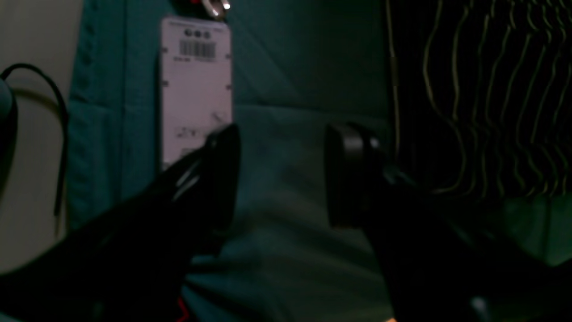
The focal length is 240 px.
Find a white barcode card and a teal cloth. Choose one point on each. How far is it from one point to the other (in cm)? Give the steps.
White barcode card: at (195, 73), depth ≈ 16.6 cm
Teal cloth: at (292, 272), depth ≈ 19.0 cm
Difference in the image plane ≈ 16.2 cm
Depth difference = 19.0 - 16.6 = 2.4 cm
Straight-line distance = sqrt(difference in the image plane^2 + depth difference^2) = sqrt(16.2^2 + 2.4^2) = 16.4 cm
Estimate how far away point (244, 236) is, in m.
0.182
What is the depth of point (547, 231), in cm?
28.0
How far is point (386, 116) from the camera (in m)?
0.230
